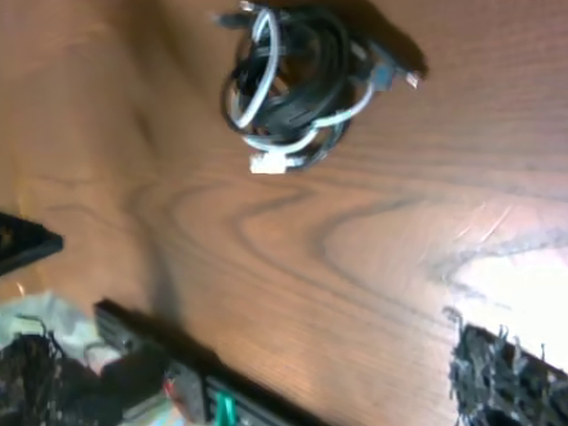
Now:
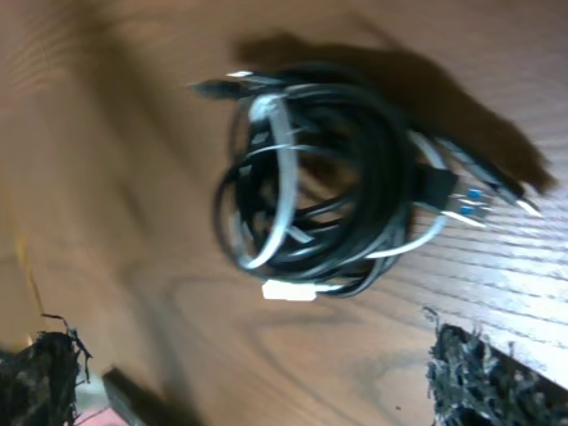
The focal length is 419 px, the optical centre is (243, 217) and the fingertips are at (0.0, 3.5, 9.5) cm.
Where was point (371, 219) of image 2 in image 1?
[320, 81]
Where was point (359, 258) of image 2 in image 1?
[313, 120]
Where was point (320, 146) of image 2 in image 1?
[294, 47]
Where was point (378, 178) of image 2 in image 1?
[327, 58]
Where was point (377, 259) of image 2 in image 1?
[326, 128]
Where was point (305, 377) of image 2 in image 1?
[273, 254]
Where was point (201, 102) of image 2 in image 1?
[217, 37]
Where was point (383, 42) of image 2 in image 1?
out of view
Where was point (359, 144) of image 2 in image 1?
[318, 42]
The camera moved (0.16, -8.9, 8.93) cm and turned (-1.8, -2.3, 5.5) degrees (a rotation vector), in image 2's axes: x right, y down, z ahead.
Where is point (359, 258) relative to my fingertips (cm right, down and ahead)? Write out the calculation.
Match in image 1: (313, 120)
Lens distortion: small
Corrected for the turn = (313, 120) rotated by (1.8, 2.3, -5.5) degrees = (321, 98)
Parallax in y = 98 − 258 = -160 px
Pixels from centre = 98 − 217 = -119 px
Depth = (focal length × move down − pixels from centre × move ahead) / parallax = (419 × (-8.9) − (-119) × 8.93) / (-160) = (-3729.1 − (-1062.67)) / (-160) = -2666.43 / (-160) = 16.7 cm
Right of the camera = (x − centre x) × depth / focal length = (359 − 243) × 16.7 / 419 = 4.6 cm
Down from the camera = (y − centre y) × depth / focal length = (258 − 217) × 16.7 / 419 = 1.6 cm
From the fingertips = (right, down, depth) − fingertips = (4.6, 1.6, 16.7) − (0.0, 3.5, 9.5) = (4.6, -1.9, 7.2) cm
Would the fingertips close on that exact spot? no
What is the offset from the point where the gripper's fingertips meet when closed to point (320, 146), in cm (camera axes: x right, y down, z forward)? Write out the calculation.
Match in image 1: (294, 47)
Lens distortion: small
Corrected for the turn = (294, 47) rotated by (1.8, 2.3, -5.5) degrees = (294, 26)
Parallax in y = 26 − 146 = -120 px
Pixels from centre = 26 − 217 = -191 px
Depth = (focal length × move down − pixels from centre × move ahead) / parallax = (419 × (-8.9) − (-191) × 8.93) / (-120) = (-3729.1 − (-1705.63)) / (-120) = -2023.47 / (-120) = 16.9 cm
Right of the camera = (x − centre x) × depth / focal length = (320 − 243) × 16.9 / 419 = 3.1 cm
Down from the camera = (y − centre y) × depth / focal length = (146 − 217) × 16.9 / 419 = -2.9 cm
From the fingertips = (right, down, depth) − fingertips = (3.1, -2.9, 16.9) − (0.0, 3.5, 9.5) = (3.1, -6.4, 7.4) cm
Would the fingertips close on that exact spot? no
